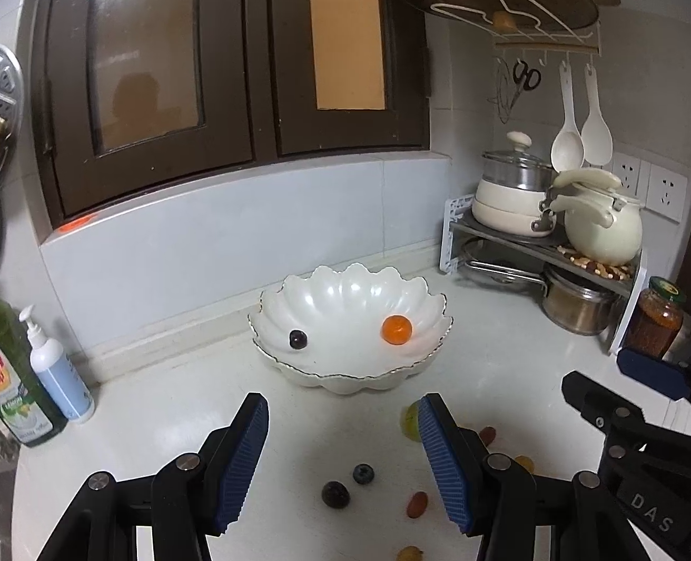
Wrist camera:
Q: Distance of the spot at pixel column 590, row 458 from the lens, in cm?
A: approx. 26.3 cm
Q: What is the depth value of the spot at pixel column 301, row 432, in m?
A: approx. 0.347 m
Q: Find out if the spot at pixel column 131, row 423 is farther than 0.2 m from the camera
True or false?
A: true
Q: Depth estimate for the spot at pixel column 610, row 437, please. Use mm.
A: approx. 90 mm
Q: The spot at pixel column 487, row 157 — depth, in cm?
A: approx. 53.7 cm
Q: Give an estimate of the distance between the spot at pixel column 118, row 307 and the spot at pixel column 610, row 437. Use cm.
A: approx. 56.7 cm
